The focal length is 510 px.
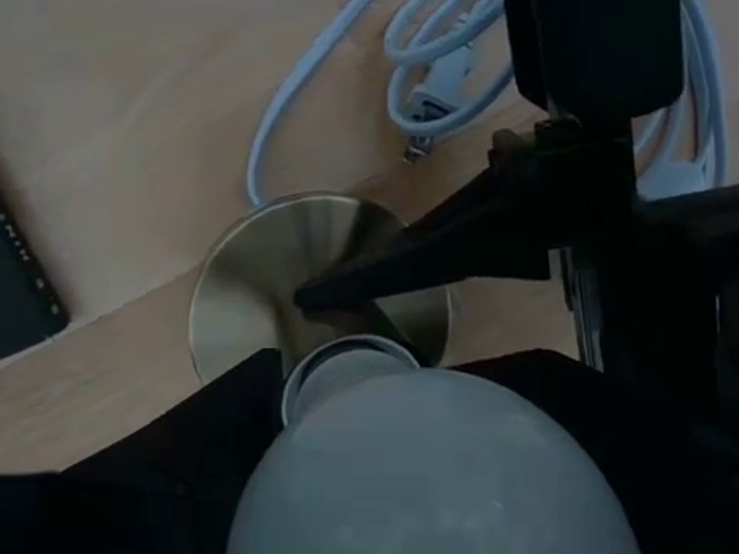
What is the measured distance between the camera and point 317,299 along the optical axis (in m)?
0.159

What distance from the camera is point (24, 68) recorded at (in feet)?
0.527

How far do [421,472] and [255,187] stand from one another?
0.465 ft

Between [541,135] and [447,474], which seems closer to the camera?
[447,474]

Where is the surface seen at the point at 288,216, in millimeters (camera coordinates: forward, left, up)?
(184, 29, 22)

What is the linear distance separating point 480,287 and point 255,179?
0.326 ft

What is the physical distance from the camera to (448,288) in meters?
0.211

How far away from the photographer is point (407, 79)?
18.7 centimetres

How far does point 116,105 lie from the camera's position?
0.169m

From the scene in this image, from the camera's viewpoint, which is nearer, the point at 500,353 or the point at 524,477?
the point at 524,477

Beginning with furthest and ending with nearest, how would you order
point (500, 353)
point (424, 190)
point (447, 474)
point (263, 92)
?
point (500, 353), point (424, 190), point (263, 92), point (447, 474)

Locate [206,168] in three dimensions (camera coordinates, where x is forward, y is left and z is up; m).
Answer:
(0.180, 0.057, 0.038)

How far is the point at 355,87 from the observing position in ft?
0.608

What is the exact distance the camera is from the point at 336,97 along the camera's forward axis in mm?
185

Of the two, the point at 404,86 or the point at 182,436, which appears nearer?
the point at 182,436

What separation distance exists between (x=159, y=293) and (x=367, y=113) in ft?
0.330

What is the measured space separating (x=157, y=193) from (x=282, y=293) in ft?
0.183

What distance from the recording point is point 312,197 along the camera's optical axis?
7.32 inches

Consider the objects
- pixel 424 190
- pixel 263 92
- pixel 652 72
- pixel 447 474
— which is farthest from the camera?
pixel 424 190

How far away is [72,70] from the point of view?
16.4 centimetres

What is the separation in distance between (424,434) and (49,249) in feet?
0.532

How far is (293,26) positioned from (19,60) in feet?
0.289

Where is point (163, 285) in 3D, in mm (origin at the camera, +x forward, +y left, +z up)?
(185, 75, -3)
